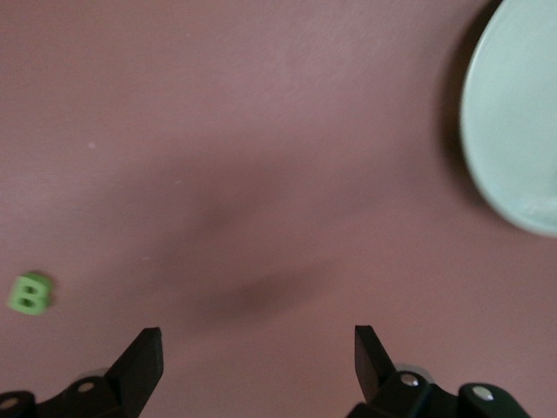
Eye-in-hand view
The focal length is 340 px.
1. In the left-right direction, how far is the green N-shaped letter at (x=30, y=298) from the fingers in cm?
Best guess: 18.6cm to the left.
2. How far forward along the gripper's axis does the mint green plate at (x=509, y=96) sit relative to the gripper's fingertips in cm?
9.3cm more.
3. left/right distance from the fingertips to the mint green plate at (x=509, y=96)
In cm, please.
17.8cm to the right or so.
4. How far do you have to raise or lower the gripper, in its own frame, to point straight at the mint green plate at (x=509, y=96) in cm?
Offset is 13.3cm up.
5. How far past the fingertips, in the pointing direction, is the green N-shaped letter at (x=30, y=298) in cm?
About 9.9cm.
